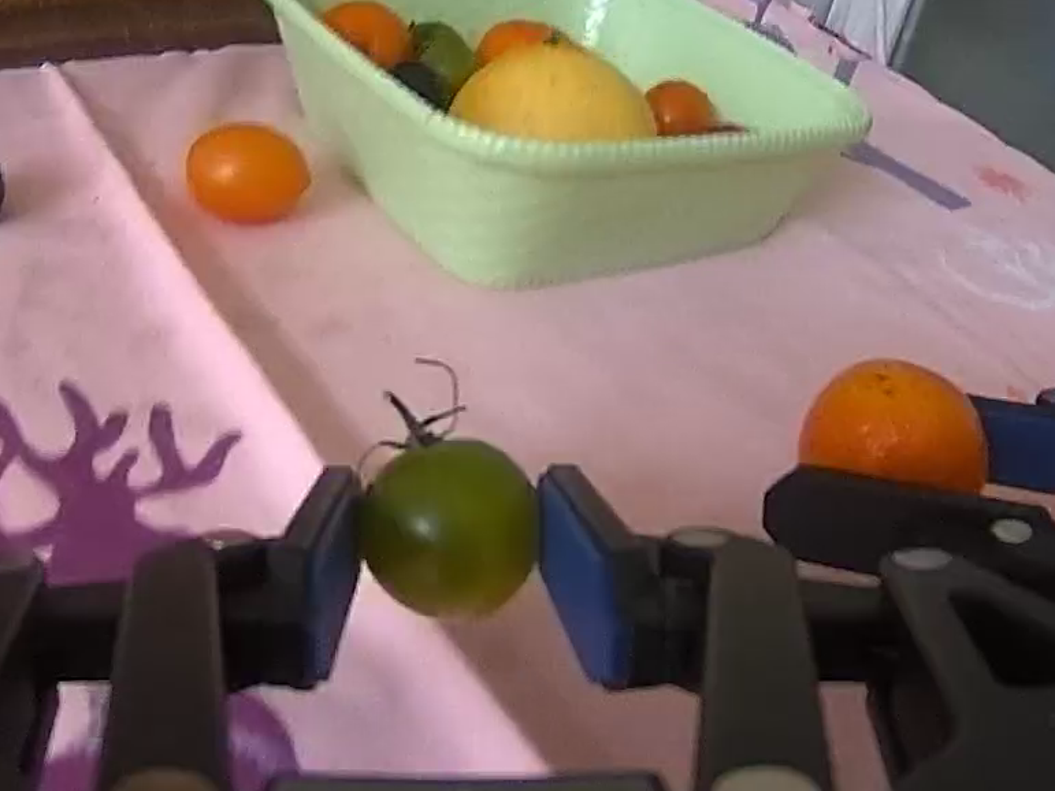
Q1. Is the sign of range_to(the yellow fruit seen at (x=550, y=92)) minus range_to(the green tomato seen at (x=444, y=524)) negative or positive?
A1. Positive.

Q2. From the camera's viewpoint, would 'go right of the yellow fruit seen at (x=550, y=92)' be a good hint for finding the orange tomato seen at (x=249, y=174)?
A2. No.

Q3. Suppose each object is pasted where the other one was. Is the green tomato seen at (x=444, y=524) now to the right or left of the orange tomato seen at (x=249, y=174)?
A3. Left.

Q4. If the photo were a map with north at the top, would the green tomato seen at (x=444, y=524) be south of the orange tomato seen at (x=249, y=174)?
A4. Yes.

